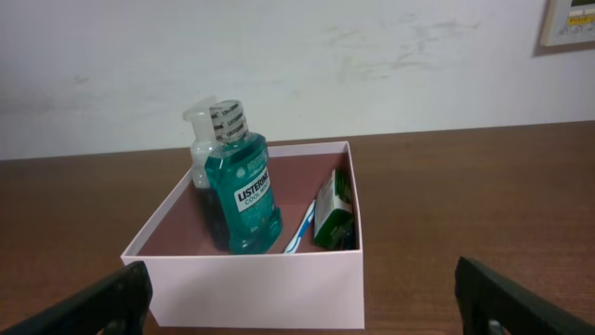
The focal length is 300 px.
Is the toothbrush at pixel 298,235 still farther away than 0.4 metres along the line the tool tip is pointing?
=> no
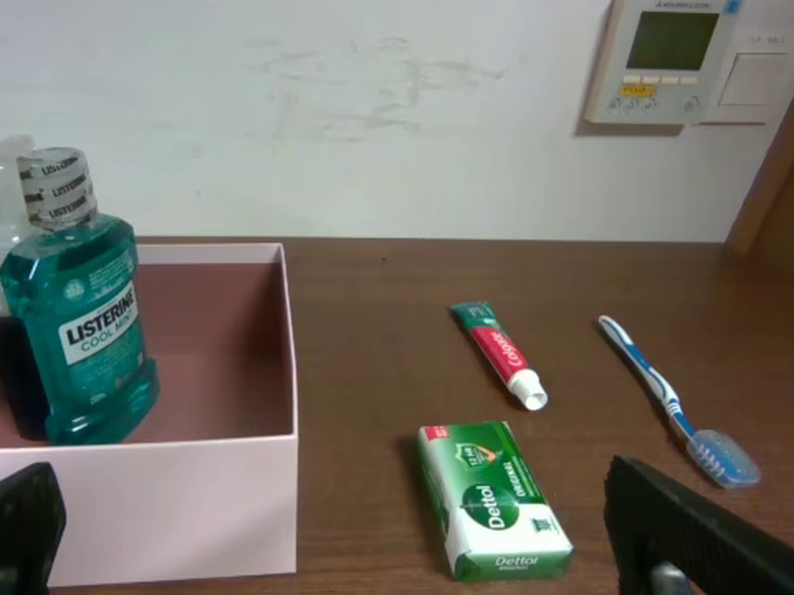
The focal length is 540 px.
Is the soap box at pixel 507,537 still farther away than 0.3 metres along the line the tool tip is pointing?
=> no
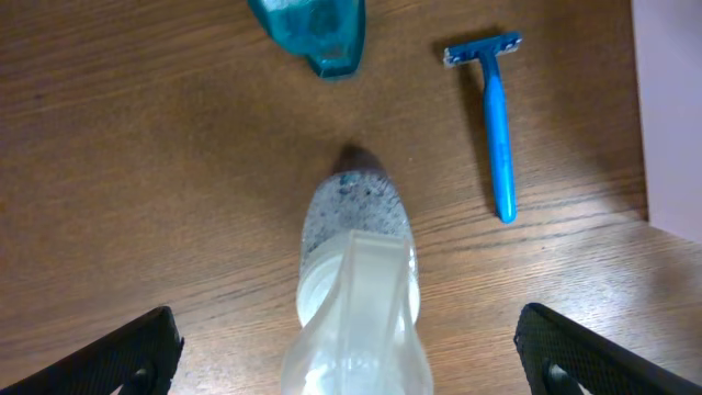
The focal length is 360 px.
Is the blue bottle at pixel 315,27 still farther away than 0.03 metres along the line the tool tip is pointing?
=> yes
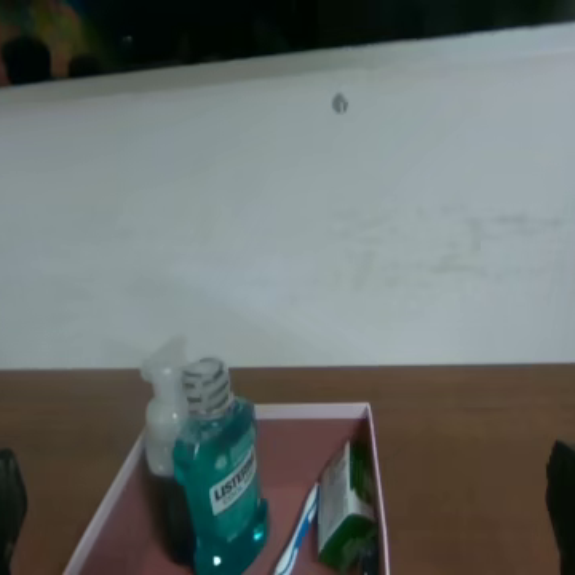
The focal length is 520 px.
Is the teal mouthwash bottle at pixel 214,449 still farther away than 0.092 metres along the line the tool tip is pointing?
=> yes
